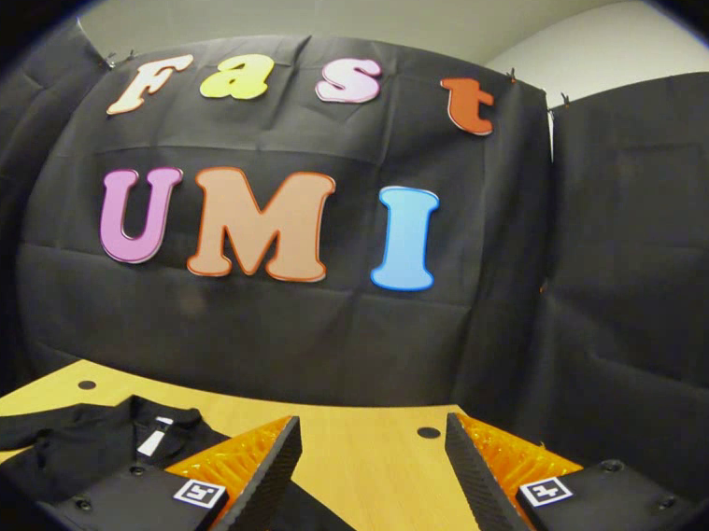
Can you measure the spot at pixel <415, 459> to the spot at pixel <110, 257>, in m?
Around 0.955 meters
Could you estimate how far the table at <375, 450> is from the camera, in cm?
Around 49.6 centimeters
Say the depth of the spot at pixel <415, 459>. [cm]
Around 46.1 centimeters
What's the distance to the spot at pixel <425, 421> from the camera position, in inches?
Around 25.3 inches
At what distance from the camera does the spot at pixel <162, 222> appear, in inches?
Around 27.7 inches
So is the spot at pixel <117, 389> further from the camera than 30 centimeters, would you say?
Yes
